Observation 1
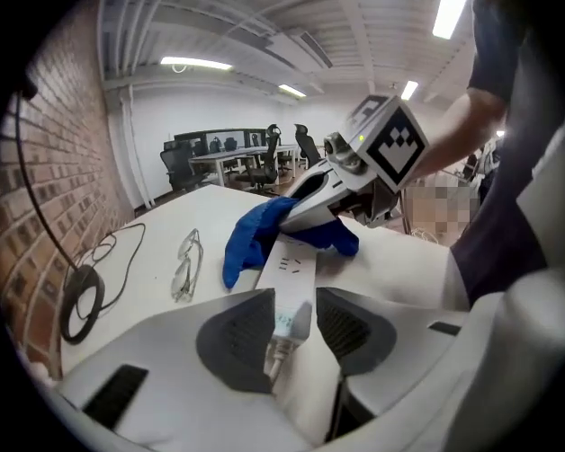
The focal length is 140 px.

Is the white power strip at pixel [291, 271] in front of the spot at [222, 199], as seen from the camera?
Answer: yes
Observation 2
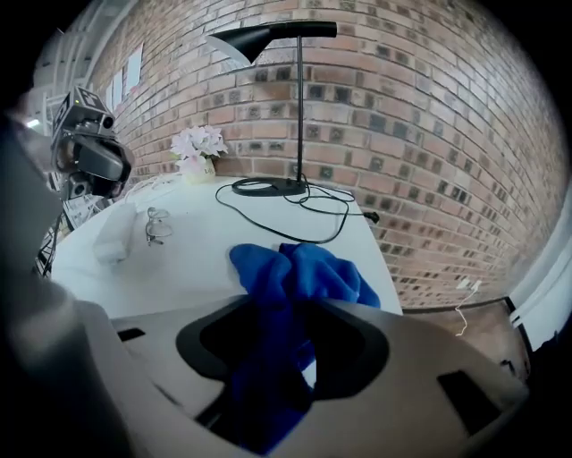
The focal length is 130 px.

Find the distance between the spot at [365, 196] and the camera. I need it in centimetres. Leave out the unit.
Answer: 41.7
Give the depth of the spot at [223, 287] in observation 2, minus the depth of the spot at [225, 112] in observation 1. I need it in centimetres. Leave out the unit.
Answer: -277.2
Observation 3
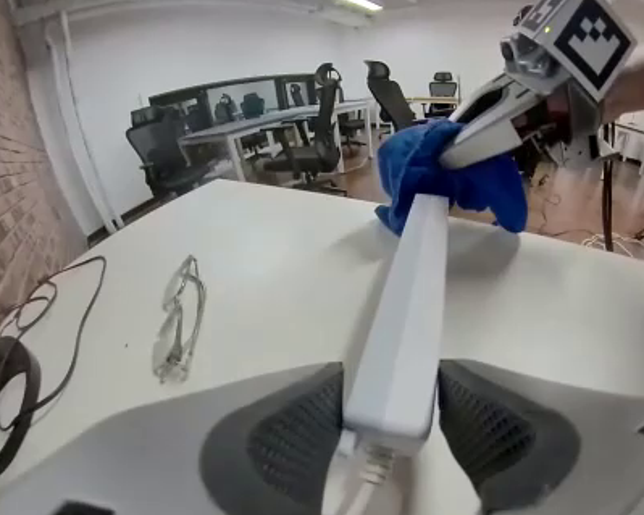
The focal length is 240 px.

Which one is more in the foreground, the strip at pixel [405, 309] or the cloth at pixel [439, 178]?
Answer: strip
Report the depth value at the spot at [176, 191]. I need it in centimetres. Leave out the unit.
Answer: 223.7
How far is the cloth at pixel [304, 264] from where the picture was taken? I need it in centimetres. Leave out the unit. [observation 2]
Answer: 11.5
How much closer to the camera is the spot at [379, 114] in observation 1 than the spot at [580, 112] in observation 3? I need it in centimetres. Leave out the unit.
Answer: 2.2
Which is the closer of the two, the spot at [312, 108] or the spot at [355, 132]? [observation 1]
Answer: spot at [355, 132]
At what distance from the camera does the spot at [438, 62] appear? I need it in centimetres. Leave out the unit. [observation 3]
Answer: 310.1
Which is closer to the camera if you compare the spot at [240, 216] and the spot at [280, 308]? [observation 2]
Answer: spot at [280, 308]
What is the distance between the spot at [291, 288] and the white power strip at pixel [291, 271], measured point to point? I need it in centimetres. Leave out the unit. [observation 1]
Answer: 1.9
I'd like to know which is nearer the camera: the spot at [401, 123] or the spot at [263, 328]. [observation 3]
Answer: spot at [263, 328]
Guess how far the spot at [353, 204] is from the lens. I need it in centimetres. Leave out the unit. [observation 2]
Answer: 33.0
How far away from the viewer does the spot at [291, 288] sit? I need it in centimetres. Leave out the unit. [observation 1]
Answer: 11.7
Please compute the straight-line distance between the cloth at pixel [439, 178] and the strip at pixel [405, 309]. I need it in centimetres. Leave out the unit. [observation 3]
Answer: 14.7
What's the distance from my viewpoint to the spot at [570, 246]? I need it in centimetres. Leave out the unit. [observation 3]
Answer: 17.5
